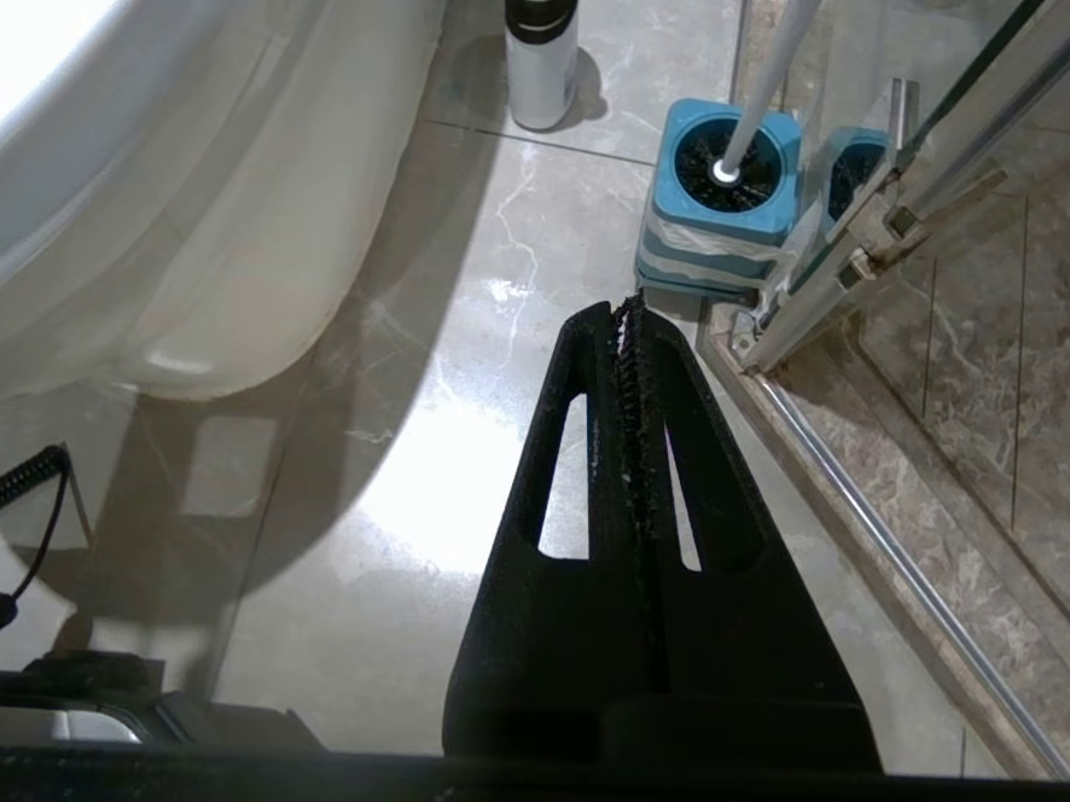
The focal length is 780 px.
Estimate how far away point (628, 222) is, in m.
0.712
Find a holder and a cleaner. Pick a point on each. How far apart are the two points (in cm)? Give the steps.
Holder: at (719, 224), depth: about 53.7 cm
Cleaner: at (539, 54), depth: about 63.3 cm
Offset in the image plane: about 19.8 cm
Depth offset = 63.3 - 53.7 = 9.6 cm
Distance = sqrt(offset in the image plane^2 + depth offset^2) = sqrt(19.8^2 + 9.6^2) = 22.0 cm
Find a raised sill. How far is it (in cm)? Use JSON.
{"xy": [912, 586], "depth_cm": 58.0}
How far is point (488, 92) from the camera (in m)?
0.746
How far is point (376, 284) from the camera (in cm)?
69.4
